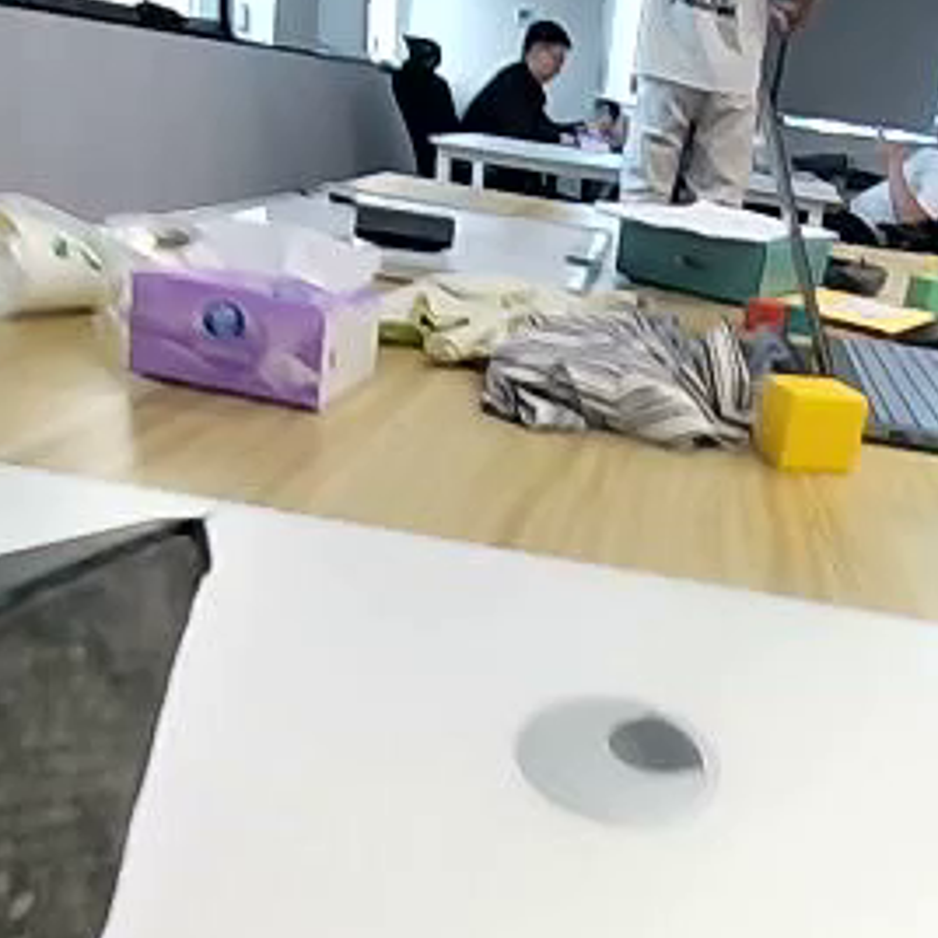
The longest side of the tissue box @ (257,334) is approximately 14cm.
Measured across, the tissue box @ (257,334) comes to 7cm.
The camera is separated from the tissue box @ (257,334) by 60cm.
